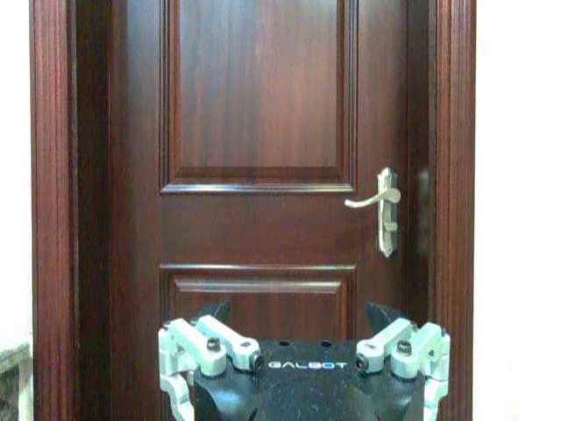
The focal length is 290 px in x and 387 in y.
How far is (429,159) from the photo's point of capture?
558mm

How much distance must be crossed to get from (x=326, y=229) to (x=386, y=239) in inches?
5.25

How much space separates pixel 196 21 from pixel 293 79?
0.244m

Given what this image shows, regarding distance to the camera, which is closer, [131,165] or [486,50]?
[486,50]

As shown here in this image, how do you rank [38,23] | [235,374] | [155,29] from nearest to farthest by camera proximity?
[235,374]
[38,23]
[155,29]

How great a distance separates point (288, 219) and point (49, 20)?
55.1 cm

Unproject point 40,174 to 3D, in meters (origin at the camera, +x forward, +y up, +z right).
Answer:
(0.538, 0.055, -0.470)

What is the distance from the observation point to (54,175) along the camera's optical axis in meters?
0.539

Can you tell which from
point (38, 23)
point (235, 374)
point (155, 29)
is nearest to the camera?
point (235, 374)

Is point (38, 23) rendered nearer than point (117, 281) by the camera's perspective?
Yes

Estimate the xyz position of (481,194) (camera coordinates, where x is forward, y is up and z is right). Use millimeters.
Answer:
(547, 27, 379)

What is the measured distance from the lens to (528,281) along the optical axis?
54.7cm

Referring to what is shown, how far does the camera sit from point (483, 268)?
0.547m

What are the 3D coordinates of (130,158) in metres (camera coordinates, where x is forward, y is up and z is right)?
(0.651, 0.095, -0.359)

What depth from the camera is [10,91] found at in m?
0.557

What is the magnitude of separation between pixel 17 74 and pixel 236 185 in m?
0.457

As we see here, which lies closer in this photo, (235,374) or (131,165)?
(235,374)

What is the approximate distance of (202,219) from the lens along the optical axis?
0.652m

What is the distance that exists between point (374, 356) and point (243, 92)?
60.3 cm

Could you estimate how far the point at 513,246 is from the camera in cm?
54.7

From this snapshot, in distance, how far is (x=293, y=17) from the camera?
25.51 inches

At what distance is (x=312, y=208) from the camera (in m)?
0.649

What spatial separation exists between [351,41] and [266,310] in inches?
19.64
